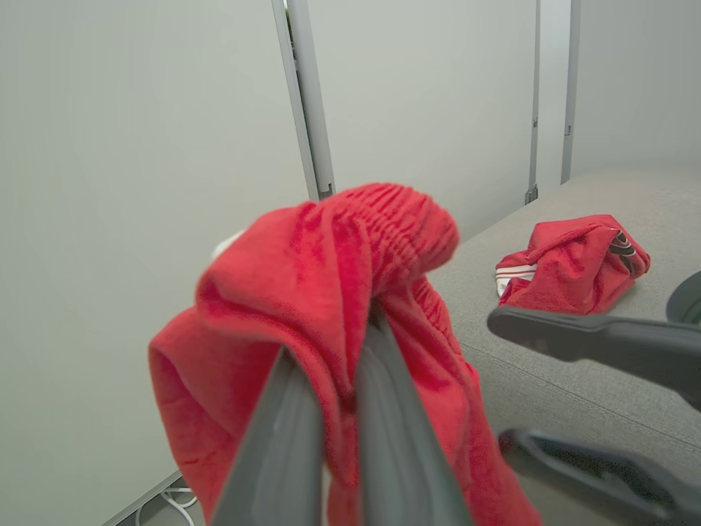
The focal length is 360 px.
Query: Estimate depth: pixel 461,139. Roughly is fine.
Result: 1.10 m.
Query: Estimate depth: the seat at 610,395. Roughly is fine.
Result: 0.38 m.
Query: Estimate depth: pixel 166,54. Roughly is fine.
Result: 0.52 m.
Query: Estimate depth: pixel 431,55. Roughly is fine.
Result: 0.92 m.
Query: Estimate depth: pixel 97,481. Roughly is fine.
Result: 0.59 m.
